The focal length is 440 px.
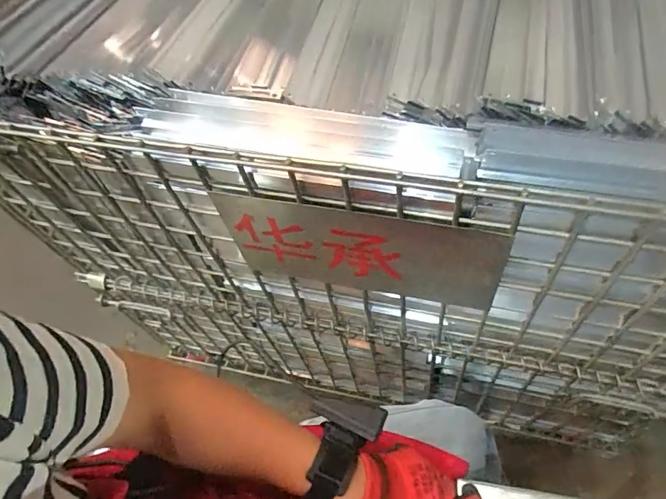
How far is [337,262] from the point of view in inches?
19.68

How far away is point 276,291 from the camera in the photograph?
25.01 inches

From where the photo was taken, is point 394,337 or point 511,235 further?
point 394,337

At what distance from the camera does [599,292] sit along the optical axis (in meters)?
0.41

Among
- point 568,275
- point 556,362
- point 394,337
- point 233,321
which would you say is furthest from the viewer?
point 233,321

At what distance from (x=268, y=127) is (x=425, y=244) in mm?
190

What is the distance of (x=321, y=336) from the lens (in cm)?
73.3

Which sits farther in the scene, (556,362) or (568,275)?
(556,362)

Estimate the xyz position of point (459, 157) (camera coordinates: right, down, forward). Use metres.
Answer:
(0.115, -0.083, 0.390)

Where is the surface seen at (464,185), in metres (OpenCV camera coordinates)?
(0.108, -0.053, 0.352)

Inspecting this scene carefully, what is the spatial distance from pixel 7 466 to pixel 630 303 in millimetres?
486

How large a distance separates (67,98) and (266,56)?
276 mm

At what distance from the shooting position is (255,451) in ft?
1.22

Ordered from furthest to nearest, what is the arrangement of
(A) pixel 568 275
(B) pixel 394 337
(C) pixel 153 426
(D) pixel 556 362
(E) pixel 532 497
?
(B) pixel 394 337, (D) pixel 556 362, (E) pixel 532 497, (A) pixel 568 275, (C) pixel 153 426

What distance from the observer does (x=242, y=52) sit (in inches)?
26.78

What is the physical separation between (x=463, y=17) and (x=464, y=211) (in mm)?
333

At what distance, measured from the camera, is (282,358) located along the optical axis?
35.09 inches

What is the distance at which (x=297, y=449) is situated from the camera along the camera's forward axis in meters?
0.38

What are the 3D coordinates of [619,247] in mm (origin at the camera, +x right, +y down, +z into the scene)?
(244, -2, 356)

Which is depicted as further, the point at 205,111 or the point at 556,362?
the point at 556,362

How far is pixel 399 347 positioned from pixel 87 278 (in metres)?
0.54

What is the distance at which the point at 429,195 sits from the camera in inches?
15.28

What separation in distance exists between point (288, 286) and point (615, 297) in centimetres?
39.6
